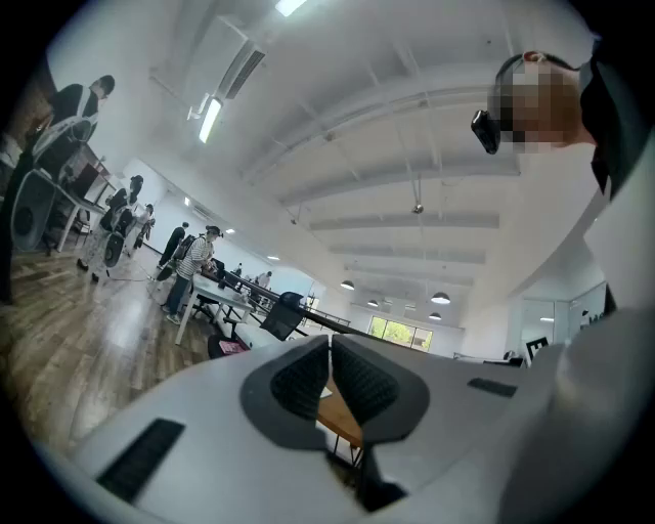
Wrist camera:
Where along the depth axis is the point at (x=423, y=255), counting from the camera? Estimated at 410.0 centimeters.
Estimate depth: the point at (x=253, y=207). The depth is 405.5 centimeters.
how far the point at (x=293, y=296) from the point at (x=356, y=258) Just about 464.3 centimeters.
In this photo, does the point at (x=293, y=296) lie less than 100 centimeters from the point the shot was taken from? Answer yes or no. no
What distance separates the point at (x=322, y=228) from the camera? About 495.3 centimeters from the camera.
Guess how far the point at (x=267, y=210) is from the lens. Maybe 435.6 centimeters.
